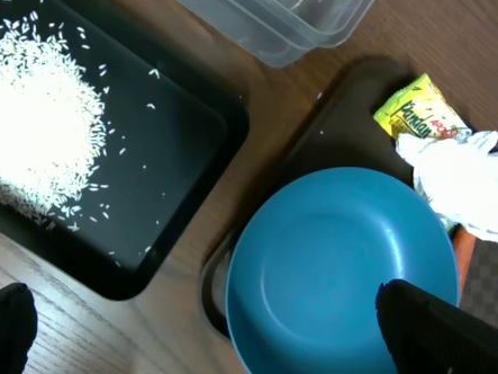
(1) Tell me the sideways distance I'd have to cover to line up with the blue plate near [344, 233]. Report lengths in cm. A rough figure will do.
Solution: Right by 13 cm
(2) need to line the fingers up with the black tray near [182, 137], which way, left or right?
Solution: Left
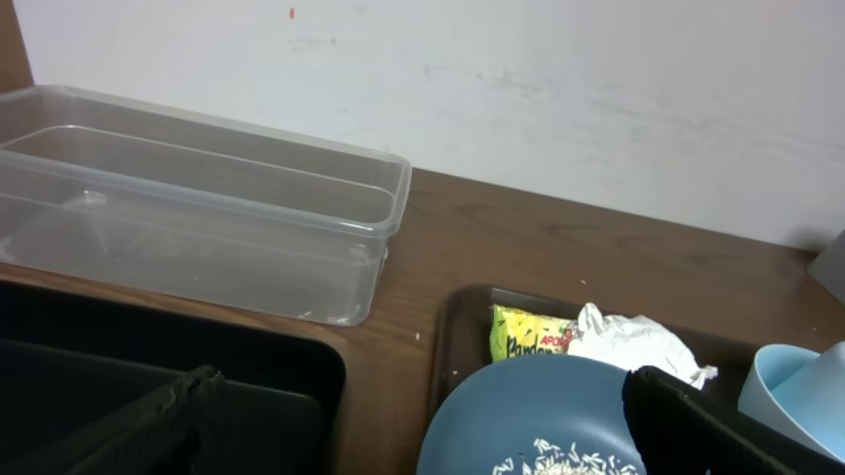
(3) Tell me the sideways distance I'd have to cover to line up with the dark blue plate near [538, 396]. Report lengths in cm. A rough figure will do.
Solution: Right by 8 cm
(4) need to line the fingers up with the black tray near [101, 350], which way, left or right?
Solution: Left
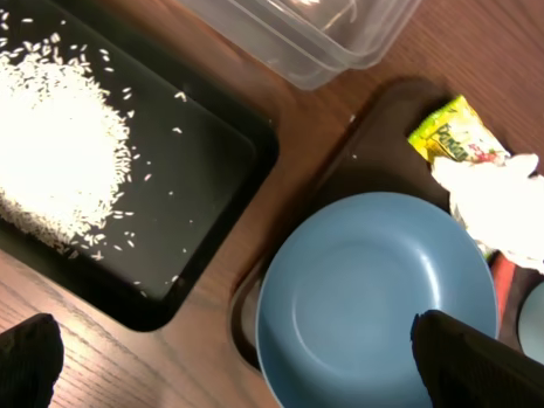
(5) Tell me the sideways distance I'd have to cover to line up with the dark blue plate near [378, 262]. Report lengths in cm. A rough figure will do.
Solution: Right by 13 cm
(6) need to line the fingers up with the black tray near [212, 163], which way, left or right?
Solution: Left
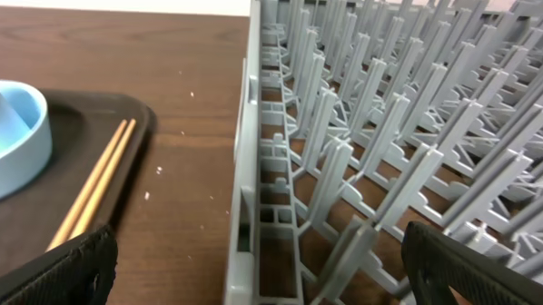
(7) Tell me the sideways distance I'd have to cover to line up with the black tray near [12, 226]. Report lengths in cm. A rough figure will do.
Solution: Left by 18 cm
